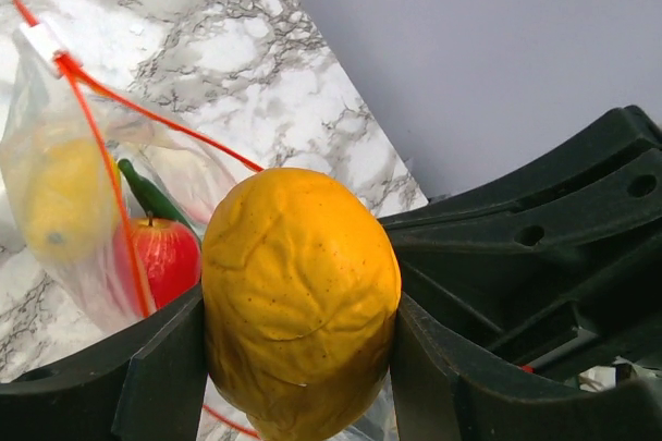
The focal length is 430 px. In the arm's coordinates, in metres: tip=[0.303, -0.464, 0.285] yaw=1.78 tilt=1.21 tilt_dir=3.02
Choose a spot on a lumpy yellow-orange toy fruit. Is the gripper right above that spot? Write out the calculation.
Lumpy yellow-orange toy fruit: at (297, 302)
Spot straight below the gripper: (298, 300)
Error right in the image ≈ -0.023 m
Error up in the image ≈ -0.004 m
Image right, in the arm's axes = (cos(yaw), sin(yaw)) = (cos(1.78), sin(1.78)) = (-0.208, 0.978)
Image up, in the arm's axes = (-sin(yaw), cos(yaw)) = (-0.978, -0.208)
Move = error right * image right + error up * image up = -0.023 * (-0.208, 0.978) + (-0.004) * (-0.978, -0.208) = (0.009, -0.022) m
Goal = tip + move = (0.303, -0.464) + (0.009, -0.022) = (0.312, -0.486) m
Length of the move = sqrt(0.009^2 + (-0.022)^2) = 0.024 m
Lined up (within 0.02 m)? 0.024 >= 0.02, so no
